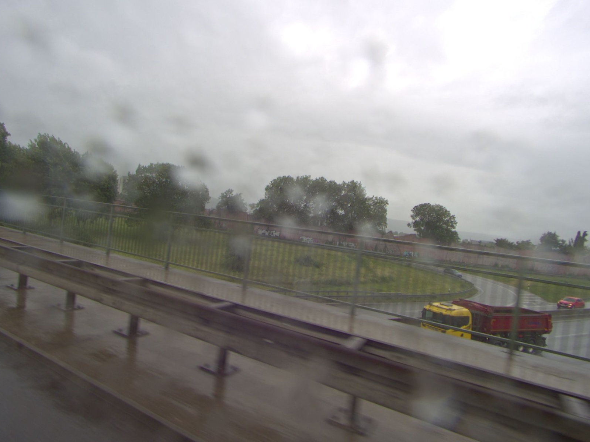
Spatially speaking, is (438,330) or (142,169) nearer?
(438,330)

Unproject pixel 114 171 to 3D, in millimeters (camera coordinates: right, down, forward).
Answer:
(-33807, -8834, 66960)

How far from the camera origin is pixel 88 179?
60.0m

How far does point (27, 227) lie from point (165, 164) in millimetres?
64080

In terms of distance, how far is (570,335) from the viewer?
4880mm

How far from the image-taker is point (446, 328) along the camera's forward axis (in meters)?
23.7

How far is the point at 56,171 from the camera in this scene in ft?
208

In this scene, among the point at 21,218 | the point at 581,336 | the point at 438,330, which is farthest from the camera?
the point at 438,330

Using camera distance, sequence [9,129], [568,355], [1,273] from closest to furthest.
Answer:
1. [1,273]
2. [568,355]
3. [9,129]

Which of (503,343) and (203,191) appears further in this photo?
(203,191)

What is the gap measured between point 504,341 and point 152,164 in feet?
218

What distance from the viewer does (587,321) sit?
15.9ft

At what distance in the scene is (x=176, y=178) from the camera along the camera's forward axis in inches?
2724

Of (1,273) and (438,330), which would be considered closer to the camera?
(1,273)

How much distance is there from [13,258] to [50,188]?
63261mm

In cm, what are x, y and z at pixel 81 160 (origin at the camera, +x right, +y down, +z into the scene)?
(-3839, -1039, 6407)

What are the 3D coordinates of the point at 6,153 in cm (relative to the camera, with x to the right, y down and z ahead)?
(-2762, -625, 3376)

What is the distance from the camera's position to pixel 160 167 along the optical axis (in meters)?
71.7

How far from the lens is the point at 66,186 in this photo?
60433 millimetres

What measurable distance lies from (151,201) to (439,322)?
57.3m

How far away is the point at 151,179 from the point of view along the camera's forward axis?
67731 mm

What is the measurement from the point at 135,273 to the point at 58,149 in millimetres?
63089

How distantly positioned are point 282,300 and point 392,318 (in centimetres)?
1094
